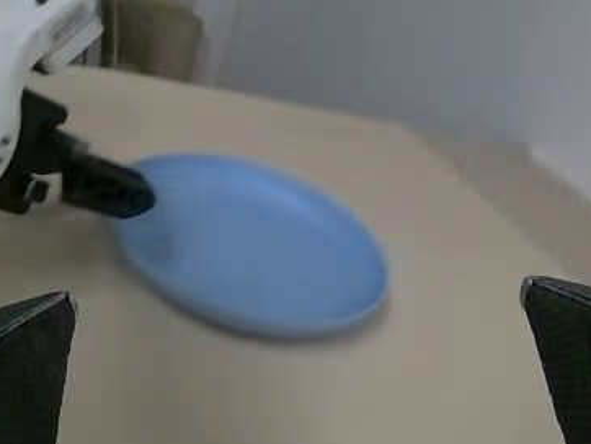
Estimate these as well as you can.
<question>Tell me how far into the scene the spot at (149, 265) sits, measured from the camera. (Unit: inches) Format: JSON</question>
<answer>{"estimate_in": 14.2}</answer>
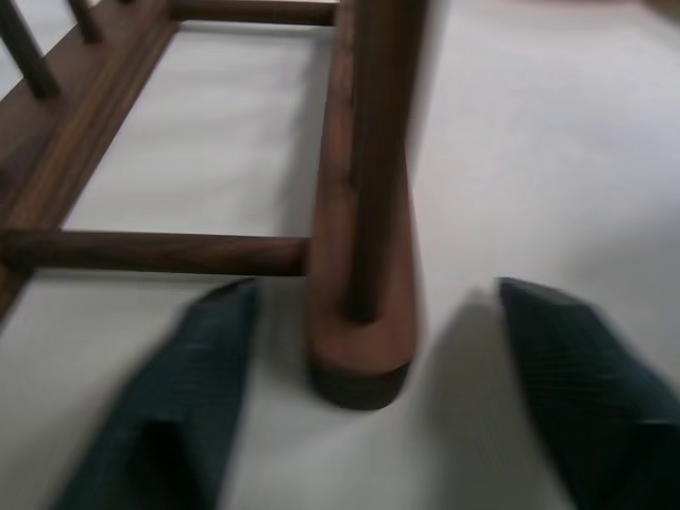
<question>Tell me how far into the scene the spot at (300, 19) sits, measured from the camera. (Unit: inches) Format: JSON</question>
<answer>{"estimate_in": 7.8}</answer>
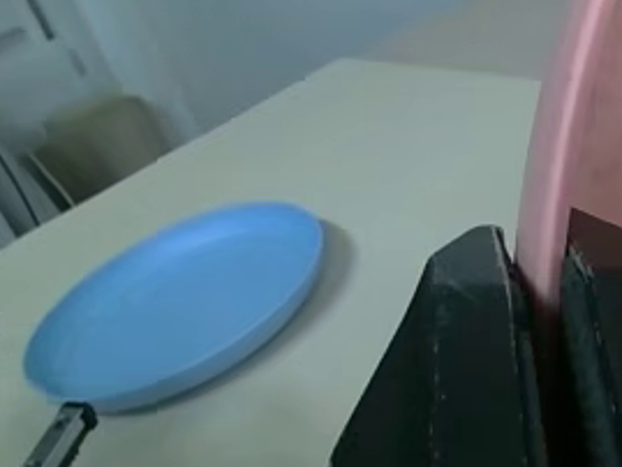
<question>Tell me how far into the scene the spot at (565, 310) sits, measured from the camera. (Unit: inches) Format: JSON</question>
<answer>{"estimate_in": 3.0}</answer>
